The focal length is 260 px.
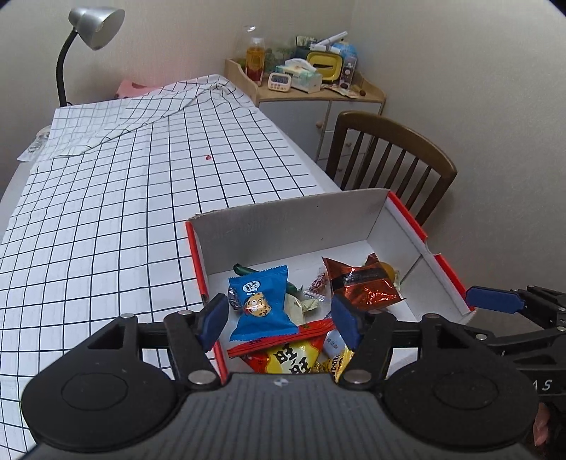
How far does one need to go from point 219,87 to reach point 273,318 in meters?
0.80

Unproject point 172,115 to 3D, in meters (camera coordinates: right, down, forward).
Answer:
(-0.320, -0.358, 0.683)

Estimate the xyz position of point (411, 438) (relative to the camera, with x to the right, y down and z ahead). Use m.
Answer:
(0.027, 0.041, 0.037)

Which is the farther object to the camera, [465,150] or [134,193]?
[465,150]

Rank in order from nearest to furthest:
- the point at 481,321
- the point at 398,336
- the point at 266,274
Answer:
1. the point at 398,336
2. the point at 266,274
3. the point at 481,321

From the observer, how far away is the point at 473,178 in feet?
2.46

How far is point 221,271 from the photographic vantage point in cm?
35.8

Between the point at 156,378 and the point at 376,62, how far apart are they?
1.29 meters

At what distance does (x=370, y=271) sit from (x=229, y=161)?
0.38 meters

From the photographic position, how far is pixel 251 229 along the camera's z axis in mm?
322

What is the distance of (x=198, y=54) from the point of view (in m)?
0.82

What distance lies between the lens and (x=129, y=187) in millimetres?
458

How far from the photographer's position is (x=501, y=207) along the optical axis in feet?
2.20

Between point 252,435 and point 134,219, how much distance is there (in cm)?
44.3

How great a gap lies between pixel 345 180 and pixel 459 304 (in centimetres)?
80.8

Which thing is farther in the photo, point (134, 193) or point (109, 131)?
point (109, 131)

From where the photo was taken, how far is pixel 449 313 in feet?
0.90

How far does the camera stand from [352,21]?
940 millimetres

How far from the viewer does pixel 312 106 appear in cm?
87.1

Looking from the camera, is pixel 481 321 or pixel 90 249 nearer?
pixel 90 249

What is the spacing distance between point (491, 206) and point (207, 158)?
91.5 cm

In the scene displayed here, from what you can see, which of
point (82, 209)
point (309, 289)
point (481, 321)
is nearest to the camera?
point (309, 289)

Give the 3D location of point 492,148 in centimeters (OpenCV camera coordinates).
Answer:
(71.1, -29.6, 64.0)
